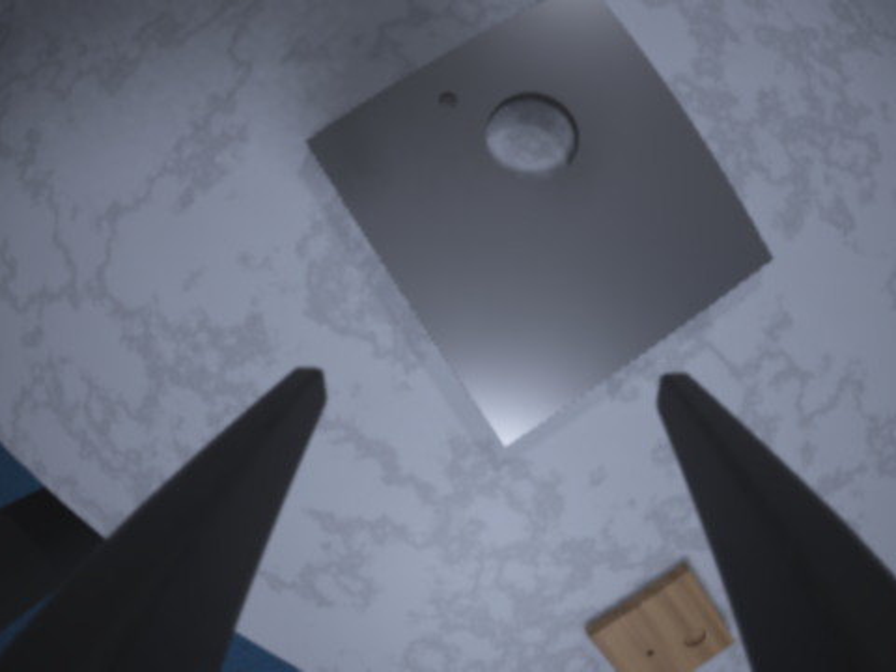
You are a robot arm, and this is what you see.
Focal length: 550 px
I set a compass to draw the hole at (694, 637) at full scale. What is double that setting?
around 0.6 in
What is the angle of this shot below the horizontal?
around 86 degrees
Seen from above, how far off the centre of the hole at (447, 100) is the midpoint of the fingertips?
around 4.5 in
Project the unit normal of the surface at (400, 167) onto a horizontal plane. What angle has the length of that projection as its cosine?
around 90 degrees
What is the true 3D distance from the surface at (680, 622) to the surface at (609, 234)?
around 8.3 in
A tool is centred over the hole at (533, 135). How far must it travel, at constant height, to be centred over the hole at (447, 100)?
around 1.7 in
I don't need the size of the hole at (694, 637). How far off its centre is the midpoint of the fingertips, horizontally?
around 8.1 in
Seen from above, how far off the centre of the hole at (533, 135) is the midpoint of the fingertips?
around 4.0 in
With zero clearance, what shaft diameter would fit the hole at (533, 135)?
around 1.7 in
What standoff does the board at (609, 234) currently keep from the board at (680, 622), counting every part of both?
around 4.5 in
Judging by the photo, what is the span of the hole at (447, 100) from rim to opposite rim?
around 0.3 in
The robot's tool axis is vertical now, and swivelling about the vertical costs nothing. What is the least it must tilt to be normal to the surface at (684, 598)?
around 0 degrees
